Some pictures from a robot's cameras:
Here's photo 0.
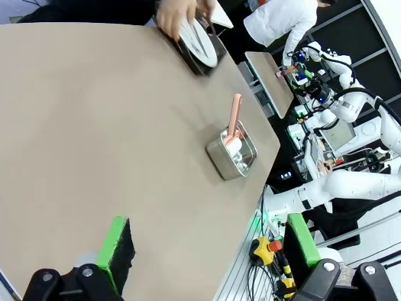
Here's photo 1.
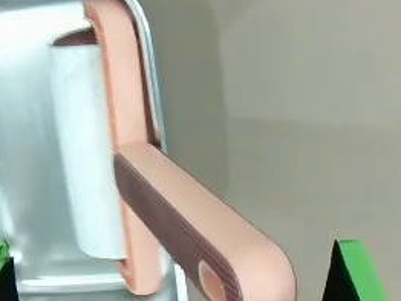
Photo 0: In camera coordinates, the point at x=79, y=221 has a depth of thirteen inches.
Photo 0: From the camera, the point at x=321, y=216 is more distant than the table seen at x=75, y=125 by seventy-six inches.
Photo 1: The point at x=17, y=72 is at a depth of eleven inches.
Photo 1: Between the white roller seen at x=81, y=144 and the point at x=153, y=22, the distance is three inches.
